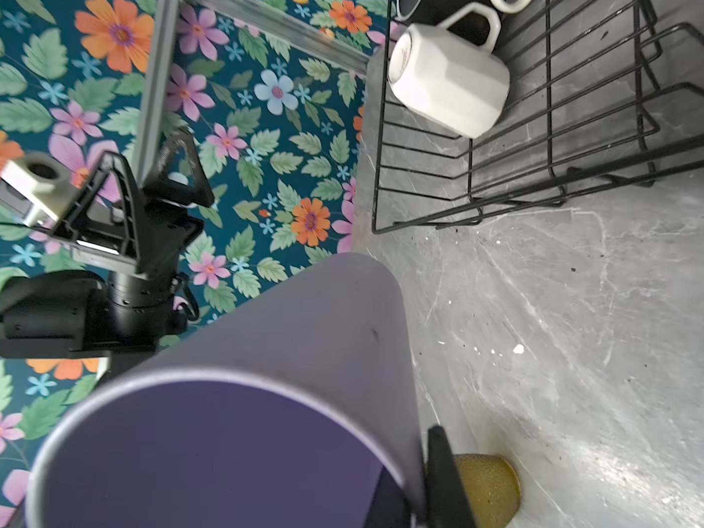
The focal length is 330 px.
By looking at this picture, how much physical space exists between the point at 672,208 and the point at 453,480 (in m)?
0.26

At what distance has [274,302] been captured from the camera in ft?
0.33

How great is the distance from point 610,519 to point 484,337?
176 mm

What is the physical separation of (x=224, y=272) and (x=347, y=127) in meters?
0.43

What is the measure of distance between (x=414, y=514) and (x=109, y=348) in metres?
0.40

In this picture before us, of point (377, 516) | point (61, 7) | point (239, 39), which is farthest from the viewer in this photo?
point (239, 39)

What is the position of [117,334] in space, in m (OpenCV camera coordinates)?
(-0.229, 0.066, 0.393)

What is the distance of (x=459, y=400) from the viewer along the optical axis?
0.39 meters

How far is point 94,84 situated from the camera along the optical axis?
67.5cm

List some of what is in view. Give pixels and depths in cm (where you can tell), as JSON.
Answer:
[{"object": "lilac tumbler", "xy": [279, 367], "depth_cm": 6.9}, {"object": "olive-amber glass", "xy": [491, 485]}]

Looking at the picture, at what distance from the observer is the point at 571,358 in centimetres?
26.4

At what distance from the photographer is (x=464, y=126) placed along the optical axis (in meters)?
0.34

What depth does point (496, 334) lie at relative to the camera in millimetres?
345

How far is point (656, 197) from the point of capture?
0.21 meters

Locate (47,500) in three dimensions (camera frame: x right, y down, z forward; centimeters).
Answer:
(-5.9, 4.4, 8.2)

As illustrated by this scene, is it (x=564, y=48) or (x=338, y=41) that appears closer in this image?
(x=564, y=48)

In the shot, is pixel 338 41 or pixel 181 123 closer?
pixel 181 123

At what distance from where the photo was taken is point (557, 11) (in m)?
0.30
